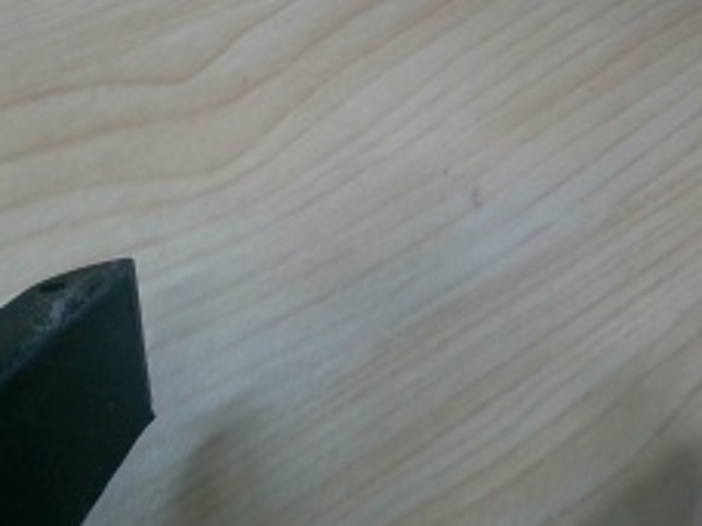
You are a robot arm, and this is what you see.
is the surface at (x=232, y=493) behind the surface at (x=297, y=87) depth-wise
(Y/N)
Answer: N
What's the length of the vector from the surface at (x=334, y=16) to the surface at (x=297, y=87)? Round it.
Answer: That's roughly 2 centimetres.
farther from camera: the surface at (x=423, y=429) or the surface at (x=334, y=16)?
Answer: Probably the surface at (x=334, y=16).
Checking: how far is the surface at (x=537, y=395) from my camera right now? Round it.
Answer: Somewhere near 11 centimetres.
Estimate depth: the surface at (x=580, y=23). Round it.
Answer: Roughly 15 centimetres.
